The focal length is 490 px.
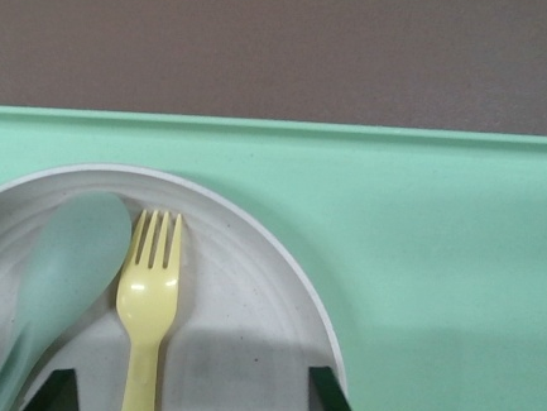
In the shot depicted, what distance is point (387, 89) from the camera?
224mm

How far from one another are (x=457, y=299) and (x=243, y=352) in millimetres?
98

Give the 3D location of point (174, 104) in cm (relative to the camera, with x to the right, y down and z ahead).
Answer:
(-4.6, -4.6, 22.2)

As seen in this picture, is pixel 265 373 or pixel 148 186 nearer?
pixel 148 186

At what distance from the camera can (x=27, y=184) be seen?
18.7 centimetres

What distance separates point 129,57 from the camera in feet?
0.722

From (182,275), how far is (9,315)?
8.0 centimetres

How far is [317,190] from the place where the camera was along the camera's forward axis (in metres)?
0.221

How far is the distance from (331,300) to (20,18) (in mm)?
193

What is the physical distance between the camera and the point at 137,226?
206 mm

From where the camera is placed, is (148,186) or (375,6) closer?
(148,186)

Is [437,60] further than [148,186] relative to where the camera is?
Yes

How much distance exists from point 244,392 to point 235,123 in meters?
0.120

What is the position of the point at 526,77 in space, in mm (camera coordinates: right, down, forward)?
(111, -56, 227)

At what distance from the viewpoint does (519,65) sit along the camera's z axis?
0.743 ft

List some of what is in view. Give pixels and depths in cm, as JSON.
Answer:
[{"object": "plate", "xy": [235, 281], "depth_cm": 21.6}]

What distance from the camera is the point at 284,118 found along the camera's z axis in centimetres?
22.3

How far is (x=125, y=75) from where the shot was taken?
22.0cm
